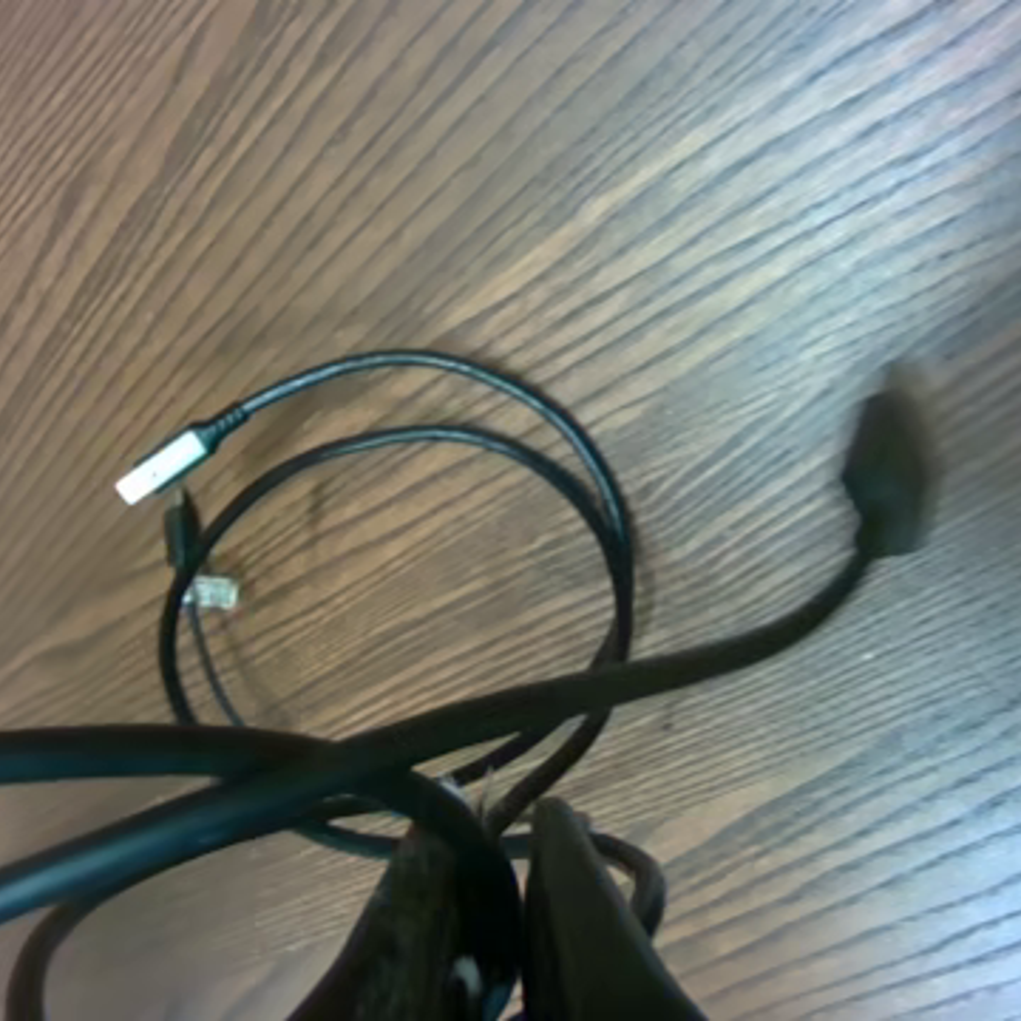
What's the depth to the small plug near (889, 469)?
The small plug near (889, 469) sits about 0.231 meters away.
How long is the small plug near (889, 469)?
0.041 meters or so.
